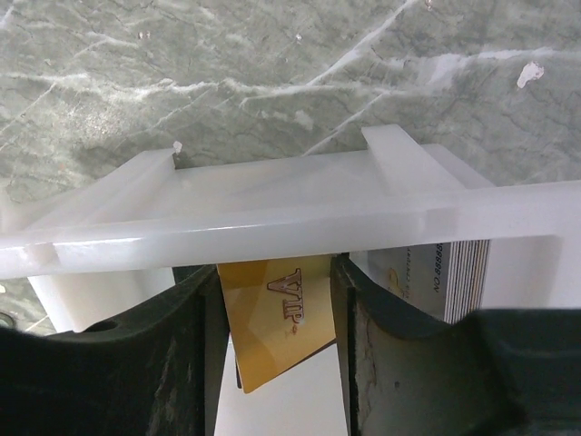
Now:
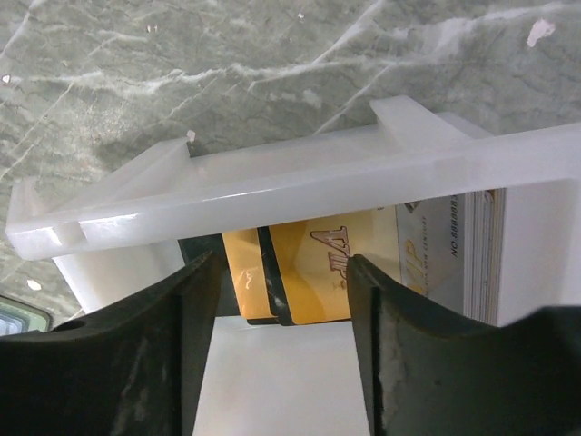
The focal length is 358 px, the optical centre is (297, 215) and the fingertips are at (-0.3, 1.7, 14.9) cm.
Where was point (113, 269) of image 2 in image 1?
[90, 291]
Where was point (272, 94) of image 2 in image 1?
[264, 112]
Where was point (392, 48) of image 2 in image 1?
[387, 77]
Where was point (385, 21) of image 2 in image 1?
[382, 50]
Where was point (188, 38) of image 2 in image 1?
[181, 49]
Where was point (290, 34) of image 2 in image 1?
[287, 54]
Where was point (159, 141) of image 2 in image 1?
[143, 150]
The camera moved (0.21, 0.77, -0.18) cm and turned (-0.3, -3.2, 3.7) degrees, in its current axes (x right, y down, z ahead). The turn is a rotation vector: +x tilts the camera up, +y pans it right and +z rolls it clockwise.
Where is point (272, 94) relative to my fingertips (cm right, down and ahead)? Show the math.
Same point in image 1: (264, 112)
Lens distortion: small
Without the rotation = (264, 112) rotated by (0.3, 3.2, -3.7) degrees = (277, 112)
Shift in y = 112 - 94 = 18 px
Pixels from centre = 112 - 215 = -103 px
Depth = (focal length * move down - pixels from centre * move ahead) / shift = (358 * 0.77 - (-103) * (-0.18)) / 18 = (275.66 - 18.54) / 18 = 257.12 / 18 = 14.3 cm
Right of the camera = (x - centre x) * depth / focal length = (272 - 297) * 14.3 / 358 = -1.0 cm
Down from the camera = (y - centre y) * depth / focal length = (94 - 215) * 14.3 / 358 = -4.8 cm
Offset = (right, down, depth) - fingertips = (-1.0, -4.8, 14.3) - (-0.3, 1.7, 14.9) = (-0.7, -6.5, -0.6) cm
Between the fingers? no
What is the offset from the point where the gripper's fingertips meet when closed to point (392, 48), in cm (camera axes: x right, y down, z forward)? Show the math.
Same point in image 1: (387, 77)
Lens distortion: small
Without the rotation = (387, 77) rotated by (0.3, 3.2, -3.7) degrees = (399, 66)
Shift in y = 66 - 48 = 18 px
Pixels from centre = 66 - 215 = -149 px
Depth = (focal length * move down - pixels from centre * move ahead) / shift = (358 * 0.77 - (-149) * (-0.18)) / 18 = (275.66 - 26.82) / 18 = 248.84 / 18 = 13.8 cm
Right of the camera = (x - centre x) * depth / focal length = (392 - 297) * 13.8 / 358 = 3.7 cm
Down from the camera = (y - centre y) * depth / focal length = (48 - 215) * 13.8 / 358 = -6.4 cm
Offset = (right, down, depth) - fingertips = (3.7, -6.4, 13.8) - (-0.3, 1.7, 14.9) = (4.0, -8.1, -1.1) cm
Between the fingers? no
